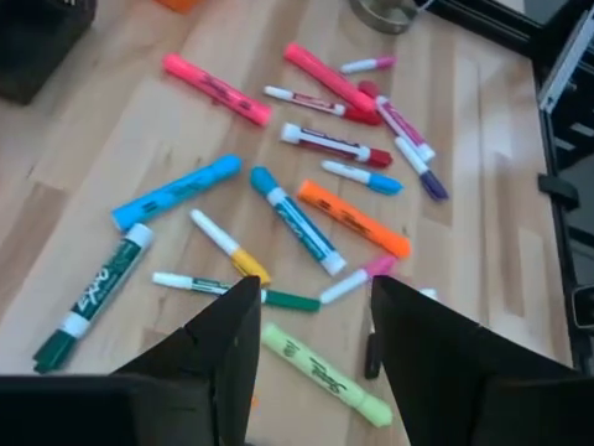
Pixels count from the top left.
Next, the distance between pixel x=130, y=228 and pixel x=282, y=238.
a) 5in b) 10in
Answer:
a) 5in
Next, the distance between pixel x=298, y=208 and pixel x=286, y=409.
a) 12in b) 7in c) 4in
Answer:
b) 7in
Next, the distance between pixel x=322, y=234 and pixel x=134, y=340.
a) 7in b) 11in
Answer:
a) 7in
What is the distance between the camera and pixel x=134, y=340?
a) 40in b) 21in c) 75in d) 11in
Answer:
d) 11in
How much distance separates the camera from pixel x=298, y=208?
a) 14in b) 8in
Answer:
a) 14in
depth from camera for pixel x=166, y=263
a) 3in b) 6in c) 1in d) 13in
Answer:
d) 13in
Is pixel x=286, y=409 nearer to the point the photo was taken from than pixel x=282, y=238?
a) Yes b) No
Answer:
a) Yes
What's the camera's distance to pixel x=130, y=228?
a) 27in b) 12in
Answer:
b) 12in
